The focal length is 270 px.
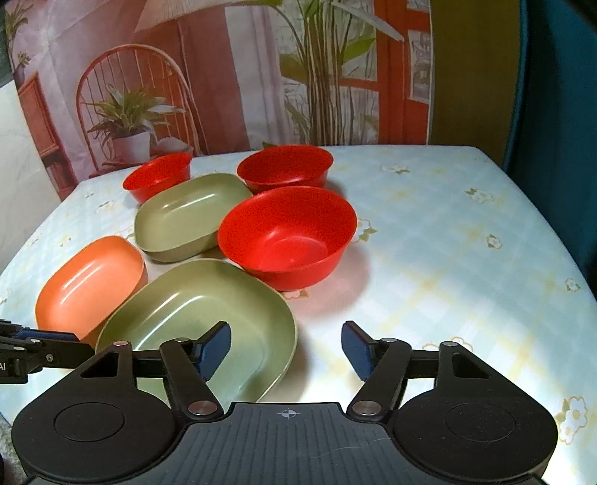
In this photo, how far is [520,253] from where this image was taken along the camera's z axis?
0.759 feet

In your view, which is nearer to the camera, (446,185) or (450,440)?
(450,440)

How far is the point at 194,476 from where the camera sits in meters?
0.036

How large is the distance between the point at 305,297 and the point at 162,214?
24.0 cm

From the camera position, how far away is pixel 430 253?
9.94 inches

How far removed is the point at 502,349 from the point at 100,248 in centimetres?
43.5

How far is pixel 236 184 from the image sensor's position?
351 mm

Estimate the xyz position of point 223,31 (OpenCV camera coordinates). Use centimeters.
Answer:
(-12.4, -45.5, 40.6)

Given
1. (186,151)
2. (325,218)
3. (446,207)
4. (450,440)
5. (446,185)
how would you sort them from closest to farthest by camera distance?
(450,440) → (325,218) → (446,207) → (446,185) → (186,151)

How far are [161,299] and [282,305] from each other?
0.378 feet

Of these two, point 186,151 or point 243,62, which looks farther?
point 186,151

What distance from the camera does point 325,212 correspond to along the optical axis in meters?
0.264

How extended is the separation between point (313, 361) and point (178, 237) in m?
0.222

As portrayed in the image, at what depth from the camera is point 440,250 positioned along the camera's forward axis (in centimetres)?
25.3

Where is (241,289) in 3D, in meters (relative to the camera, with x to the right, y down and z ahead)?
(-0.036, 0.023, 0.225)

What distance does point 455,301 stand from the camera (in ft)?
0.682

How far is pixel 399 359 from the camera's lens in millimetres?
78

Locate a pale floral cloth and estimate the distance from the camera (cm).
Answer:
(448, 243), 25.9 cm
